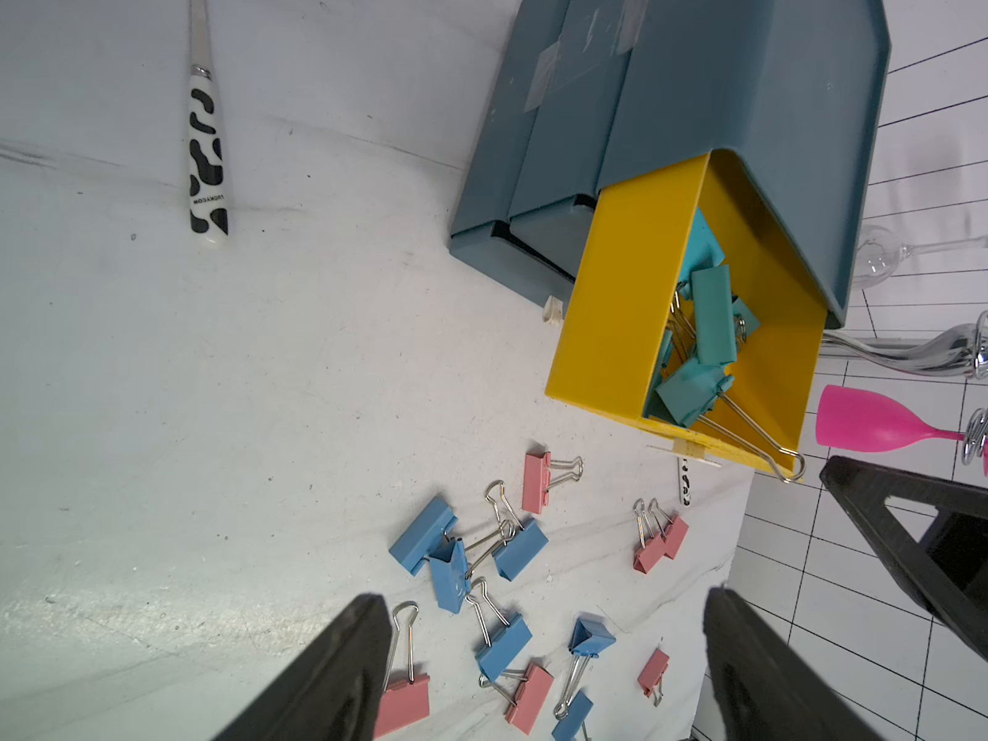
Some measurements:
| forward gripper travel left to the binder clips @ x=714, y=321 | 13.8 centimeters. |
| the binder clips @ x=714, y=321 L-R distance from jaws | 9.1 centimeters to the right. |
